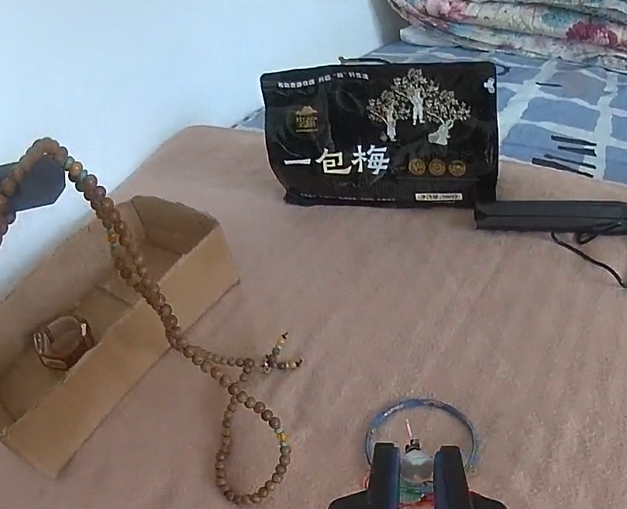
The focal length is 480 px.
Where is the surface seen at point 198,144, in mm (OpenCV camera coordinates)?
(-182, -172, 716)

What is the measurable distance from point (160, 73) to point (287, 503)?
2.185 ft

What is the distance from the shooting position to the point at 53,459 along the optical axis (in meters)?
0.305

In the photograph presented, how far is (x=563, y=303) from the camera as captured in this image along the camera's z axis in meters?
0.340

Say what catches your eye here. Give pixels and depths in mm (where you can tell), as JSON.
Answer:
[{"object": "blue cord bracelet", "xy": [423, 413]}, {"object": "pink blanket", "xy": [559, 375], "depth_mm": 288}]

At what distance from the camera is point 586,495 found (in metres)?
0.216

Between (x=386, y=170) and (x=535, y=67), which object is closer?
(x=386, y=170)

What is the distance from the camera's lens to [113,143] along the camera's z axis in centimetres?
67.2

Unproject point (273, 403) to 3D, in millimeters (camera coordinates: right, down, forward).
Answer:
(-30, 103, 323)

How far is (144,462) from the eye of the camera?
11.98 inches

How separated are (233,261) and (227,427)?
7.67 inches

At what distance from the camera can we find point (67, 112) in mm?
593

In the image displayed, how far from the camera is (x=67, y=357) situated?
1.249 ft

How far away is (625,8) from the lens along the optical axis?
2.476 feet

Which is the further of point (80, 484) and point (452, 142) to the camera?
point (452, 142)

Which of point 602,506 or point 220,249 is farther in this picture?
point 220,249

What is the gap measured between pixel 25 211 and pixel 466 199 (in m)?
0.562

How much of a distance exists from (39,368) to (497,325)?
0.418 meters
